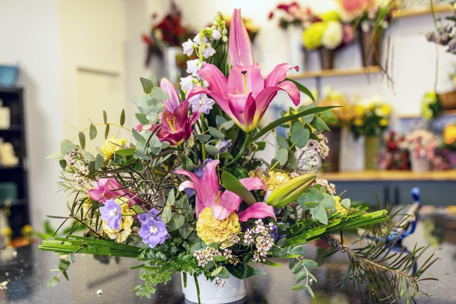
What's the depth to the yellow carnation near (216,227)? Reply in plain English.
Around 93.9 cm.

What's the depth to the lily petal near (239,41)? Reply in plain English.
Around 104.9 cm.

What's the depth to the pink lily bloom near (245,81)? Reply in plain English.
Around 101.9 cm.

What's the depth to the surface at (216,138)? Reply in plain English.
Around 106.2 cm.

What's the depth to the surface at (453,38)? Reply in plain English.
Around 130.3 cm.

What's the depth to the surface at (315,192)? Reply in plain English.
Around 96.6 cm.

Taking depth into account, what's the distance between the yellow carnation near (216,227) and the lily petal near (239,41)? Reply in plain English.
Looks like 29.5 cm.

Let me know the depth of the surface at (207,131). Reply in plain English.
I'd estimate 107.4 cm.

